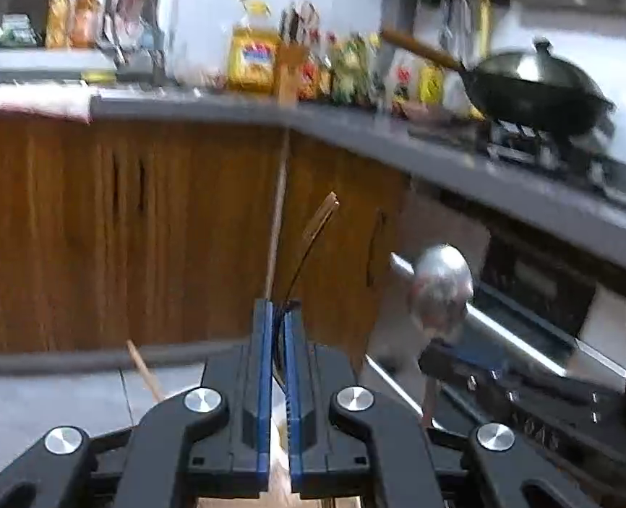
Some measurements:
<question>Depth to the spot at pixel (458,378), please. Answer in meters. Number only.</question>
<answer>0.233</answer>
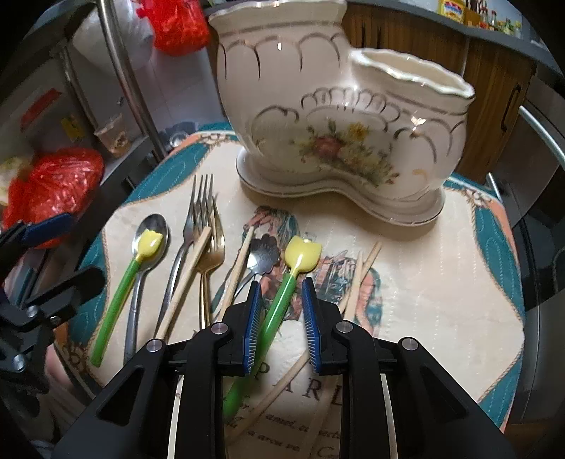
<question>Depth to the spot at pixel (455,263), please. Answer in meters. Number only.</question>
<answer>0.134</answer>
